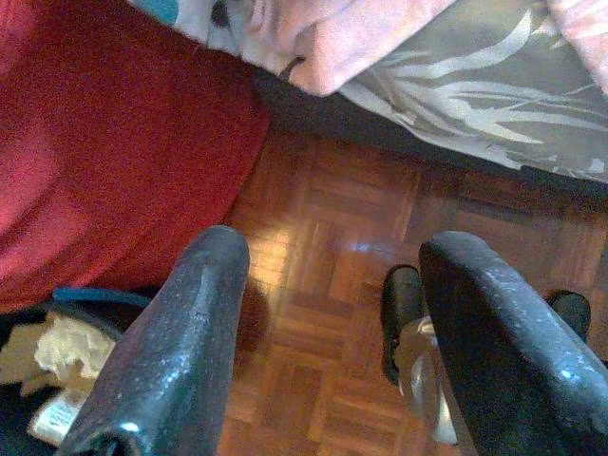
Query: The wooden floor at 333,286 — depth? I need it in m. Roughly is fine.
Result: Along the camera's viewing axis, the wooden floor at 333,286 is 0.65 m out.
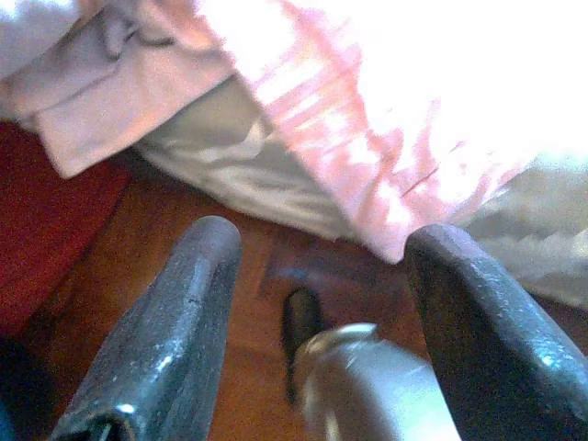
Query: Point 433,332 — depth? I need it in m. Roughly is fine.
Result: Along the camera's viewing axis, point 433,332 is 0.09 m out.
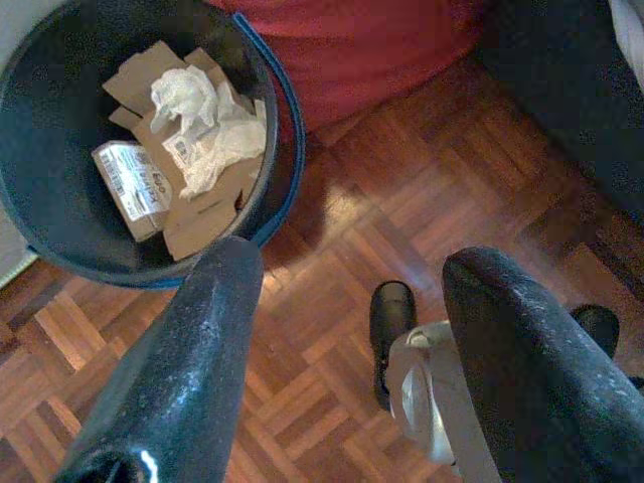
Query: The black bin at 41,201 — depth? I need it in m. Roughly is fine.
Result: Along the camera's viewing axis, the black bin at 41,201 is 0.43 m out.
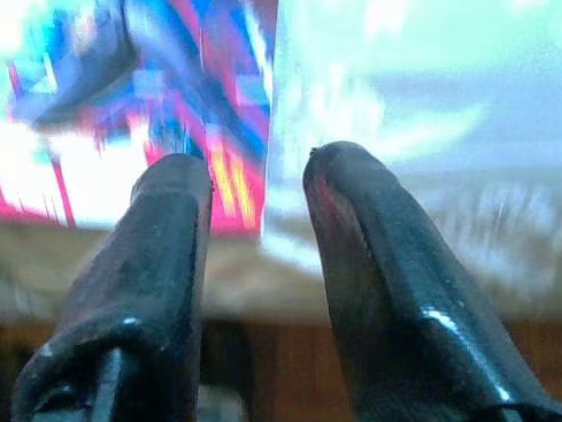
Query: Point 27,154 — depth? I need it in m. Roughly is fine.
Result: Along the camera's viewing axis, point 27,154 is 0.23 m out.
